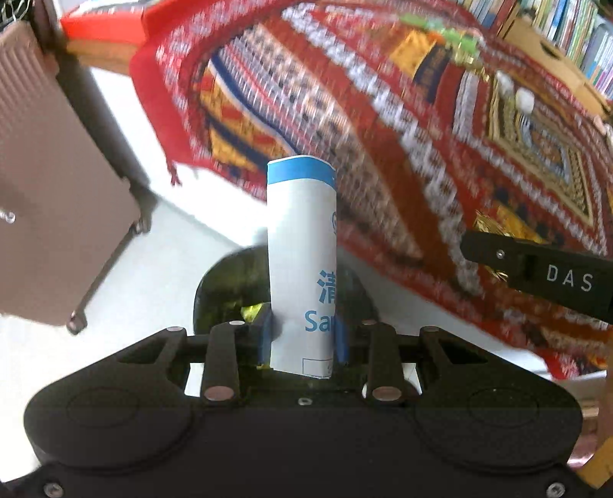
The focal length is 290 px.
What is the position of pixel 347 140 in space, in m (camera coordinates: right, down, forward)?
(0.038, -0.090, 0.244)

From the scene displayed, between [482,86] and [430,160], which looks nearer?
[430,160]

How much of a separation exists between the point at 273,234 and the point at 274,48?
9.58 inches

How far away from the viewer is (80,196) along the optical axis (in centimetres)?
52.3

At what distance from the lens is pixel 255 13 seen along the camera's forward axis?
11.33 inches

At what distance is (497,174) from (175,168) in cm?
49.5

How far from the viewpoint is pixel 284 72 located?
247mm

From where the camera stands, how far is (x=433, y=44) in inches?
12.32

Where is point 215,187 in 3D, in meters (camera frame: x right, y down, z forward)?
(-0.176, -0.107, 0.537)

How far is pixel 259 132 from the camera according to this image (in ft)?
0.926

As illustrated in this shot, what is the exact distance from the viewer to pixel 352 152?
25.2 centimetres

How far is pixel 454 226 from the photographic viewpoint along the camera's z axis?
25.7 cm

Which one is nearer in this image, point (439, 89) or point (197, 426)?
point (197, 426)

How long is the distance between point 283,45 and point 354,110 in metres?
0.125

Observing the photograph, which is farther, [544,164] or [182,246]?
[182,246]

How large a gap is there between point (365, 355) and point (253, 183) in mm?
319

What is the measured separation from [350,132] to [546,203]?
0.243 metres

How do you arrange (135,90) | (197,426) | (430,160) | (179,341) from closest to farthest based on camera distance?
(197,426) → (179,341) → (430,160) → (135,90)

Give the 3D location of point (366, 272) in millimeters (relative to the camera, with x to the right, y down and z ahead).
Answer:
(101, 50, 464)

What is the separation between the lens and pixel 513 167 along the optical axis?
0.249 m

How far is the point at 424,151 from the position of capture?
233mm

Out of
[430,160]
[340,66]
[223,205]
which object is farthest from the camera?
[223,205]

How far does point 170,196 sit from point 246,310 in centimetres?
44.1
